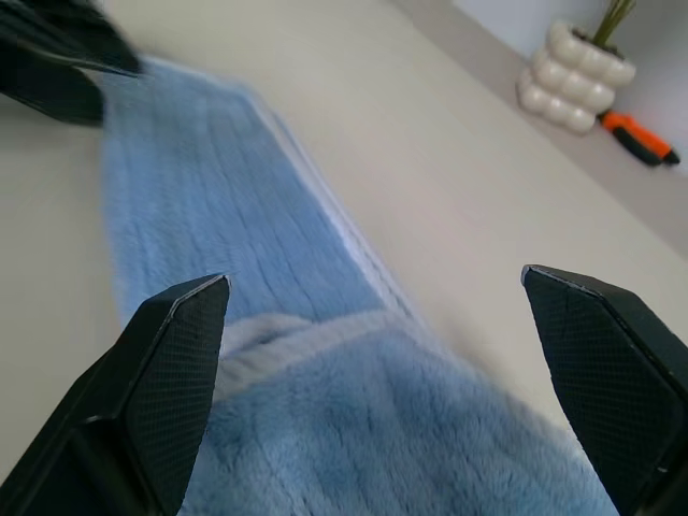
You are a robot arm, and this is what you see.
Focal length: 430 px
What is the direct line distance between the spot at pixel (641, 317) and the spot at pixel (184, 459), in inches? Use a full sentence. A string stretched from the spot at pixel (641, 317) to the spot at pixel (184, 459) would measure 3.2 inches.
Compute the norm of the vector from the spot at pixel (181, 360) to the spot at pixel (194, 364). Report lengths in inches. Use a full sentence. The straight-line distance between the spot at pixel (181, 360) and the spot at pixel (194, 364) is 0.2 inches.
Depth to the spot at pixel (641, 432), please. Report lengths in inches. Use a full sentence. The range from the camera to the spot at pixel (641, 432) is 2.5 inches.
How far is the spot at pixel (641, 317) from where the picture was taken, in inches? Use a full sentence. The spot at pixel (641, 317) appears at a camera distance of 2.7 inches.
